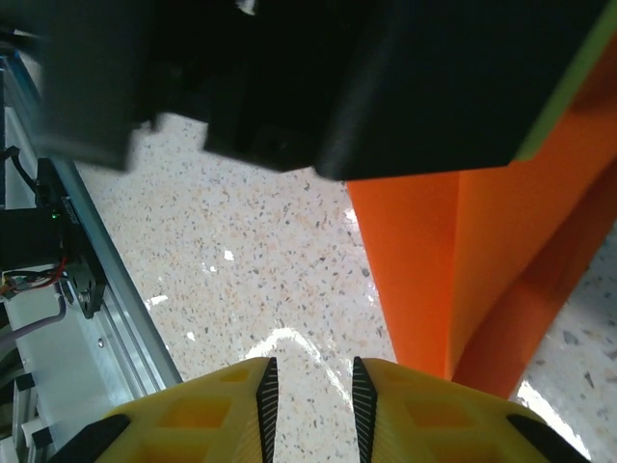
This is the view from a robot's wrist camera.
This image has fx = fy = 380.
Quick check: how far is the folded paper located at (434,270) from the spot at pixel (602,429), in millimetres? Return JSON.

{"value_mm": 63}

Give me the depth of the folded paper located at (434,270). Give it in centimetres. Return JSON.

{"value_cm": 13.3}

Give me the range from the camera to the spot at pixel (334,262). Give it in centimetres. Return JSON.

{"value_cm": 16.4}

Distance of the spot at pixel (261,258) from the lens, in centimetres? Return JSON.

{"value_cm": 19.8}

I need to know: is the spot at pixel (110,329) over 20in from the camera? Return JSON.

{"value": false}

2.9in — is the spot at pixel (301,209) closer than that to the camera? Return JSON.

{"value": false}

